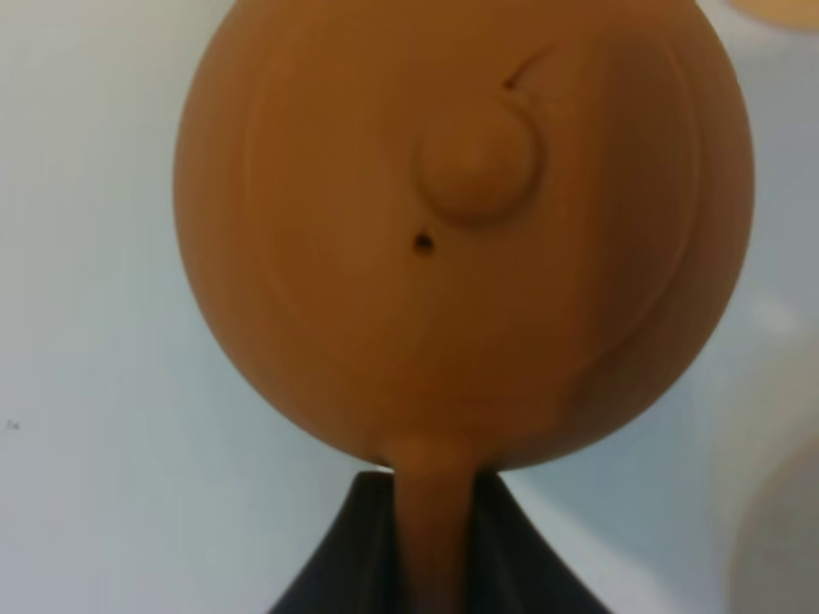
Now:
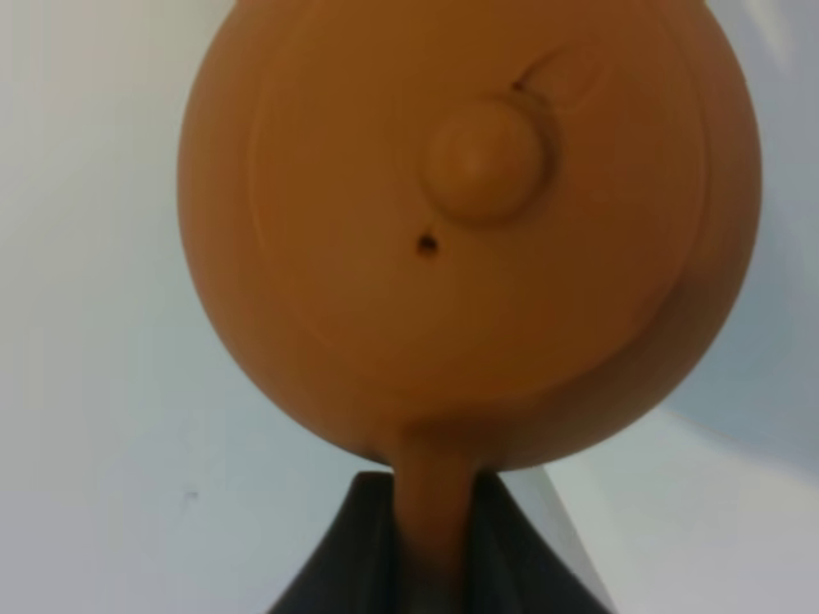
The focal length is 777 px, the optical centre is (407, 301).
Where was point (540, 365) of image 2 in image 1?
[533, 350]
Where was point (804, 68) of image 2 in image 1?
[766, 160]
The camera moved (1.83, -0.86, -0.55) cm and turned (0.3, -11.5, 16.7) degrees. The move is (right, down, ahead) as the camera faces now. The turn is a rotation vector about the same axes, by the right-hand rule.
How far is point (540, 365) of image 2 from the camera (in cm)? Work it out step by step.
Match in image 1: (533, 350)
Lens distortion: small
Without the rotation = (533, 350) rotated by (-0.3, 11.5, -16.7) degrees = (709, 293)
Parallax in x = 709 - 540 = 169 px
Pixels from centre = 709 - 407 = 302 px
Depth = (focal length * move right - pixels from centre * move ahead) / parallax = (777 * 1.83 - 302 * (-0.55)) / 169 = (1421.91 - (-166.1)) / 169 = 1588.01 / 169 = 9.4 cm
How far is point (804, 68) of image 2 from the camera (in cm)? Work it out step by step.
Match in image 1: (766, 160)
Lens distortion: small
Without the rotation = (766, 160) rotated by (-0.3, 11.5, -16.7) degrees = (909, 15)
Parallax in x = 909 - 804 = 105 px
Pixels from centre = 909 - 407 = 502 px
Depth = (focal length * move right - pixels from centre * move ahead) / parallax = (777 * 1.83 - 502 * (-0.55)) / 105 = (1421.91 - (-276.1)) / 105 = 1698.01 / 105 = 16.2 cm
